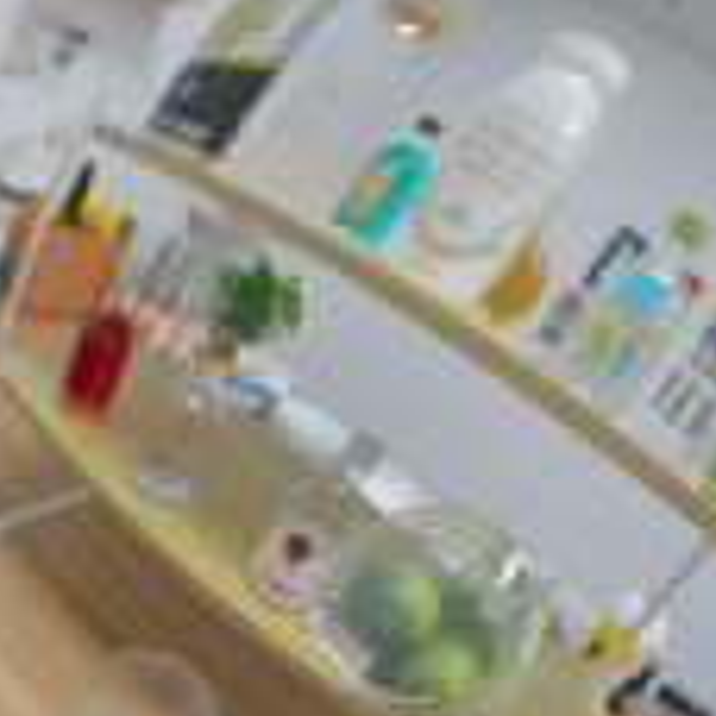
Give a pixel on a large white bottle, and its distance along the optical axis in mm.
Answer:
(524, 153), 211 mm

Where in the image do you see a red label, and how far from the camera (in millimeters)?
(304, 537), 247 millimeters

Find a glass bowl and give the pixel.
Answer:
(430, 612)

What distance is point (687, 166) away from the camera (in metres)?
1.747

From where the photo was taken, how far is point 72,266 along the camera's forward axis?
2.499ft

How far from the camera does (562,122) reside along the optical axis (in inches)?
8.28

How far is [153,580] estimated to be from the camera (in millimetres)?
436

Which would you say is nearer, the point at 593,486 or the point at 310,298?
the point at 593,486

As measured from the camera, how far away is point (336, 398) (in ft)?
7.301

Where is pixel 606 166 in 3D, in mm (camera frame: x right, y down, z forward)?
(894, -780, 1861)

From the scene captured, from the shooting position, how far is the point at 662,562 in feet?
5.763

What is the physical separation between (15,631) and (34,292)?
585mm

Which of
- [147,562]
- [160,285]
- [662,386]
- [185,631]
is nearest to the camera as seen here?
[185,631]

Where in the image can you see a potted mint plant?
[254,298]

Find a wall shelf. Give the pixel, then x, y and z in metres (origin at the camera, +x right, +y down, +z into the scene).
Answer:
[562, 392], at (0.074, 0.011, 0.190)

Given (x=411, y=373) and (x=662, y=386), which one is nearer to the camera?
(x=662, y=386)

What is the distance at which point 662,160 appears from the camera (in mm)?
1783

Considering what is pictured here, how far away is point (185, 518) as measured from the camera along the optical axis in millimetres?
287

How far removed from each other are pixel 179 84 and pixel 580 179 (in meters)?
1.941

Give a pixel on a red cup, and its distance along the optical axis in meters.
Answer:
[103, 361], 0.309 meters

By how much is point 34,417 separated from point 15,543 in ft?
0.544

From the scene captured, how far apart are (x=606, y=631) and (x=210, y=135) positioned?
0.682m

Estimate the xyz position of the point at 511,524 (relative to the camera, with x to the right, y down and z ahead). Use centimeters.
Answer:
(58.4, 62.8, 196.9)
